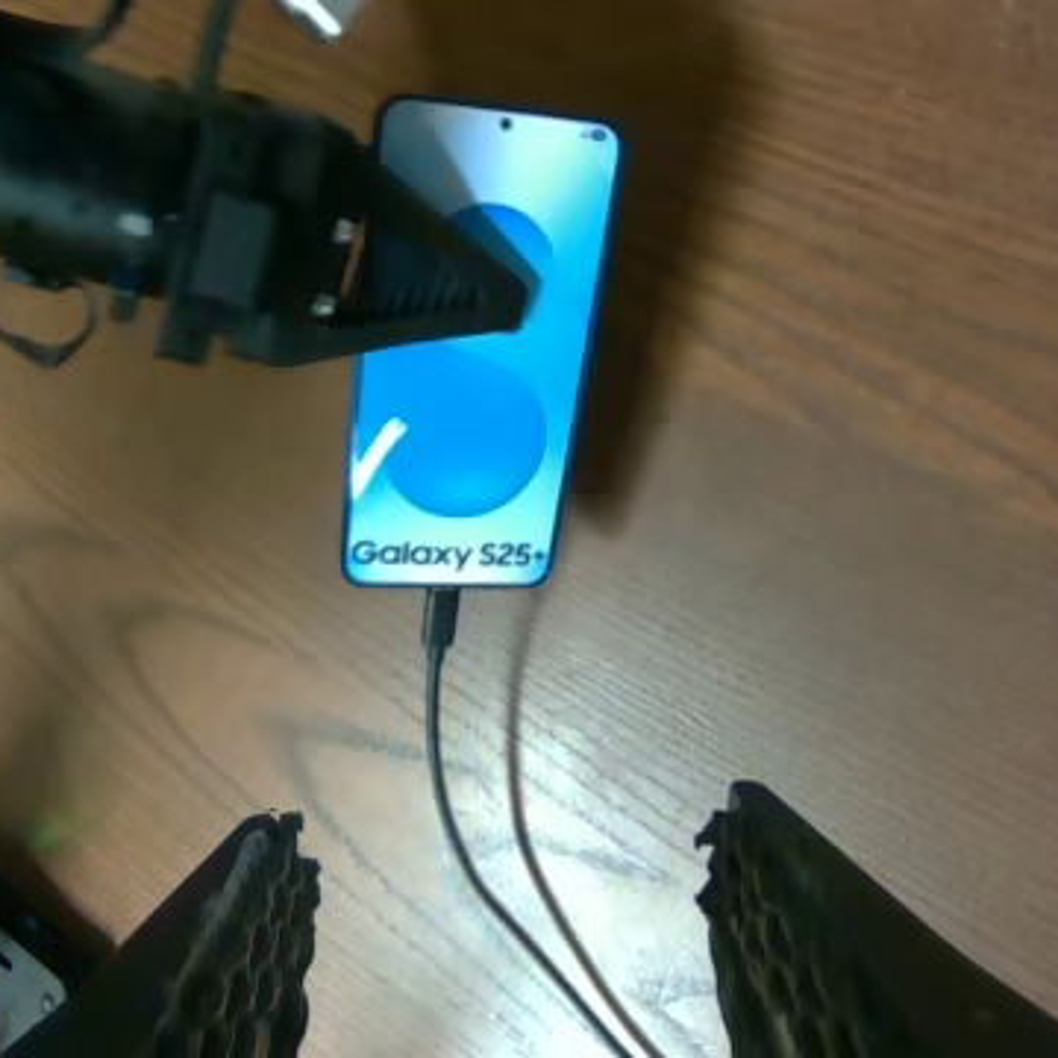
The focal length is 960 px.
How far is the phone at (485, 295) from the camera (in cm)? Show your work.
Physical size ≈ 15.4 cm
Edge pixels: (457, 584), (503, 110)
Apparent size = √((503 - 457)² + (584 - 110)²) = 476 px
Distance = focal length × physical size / apparent size = 960 × 15.4 / 476 = 31.1 cm
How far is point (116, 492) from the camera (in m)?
0.480
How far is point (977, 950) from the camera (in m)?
0.326
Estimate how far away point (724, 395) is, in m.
0.356
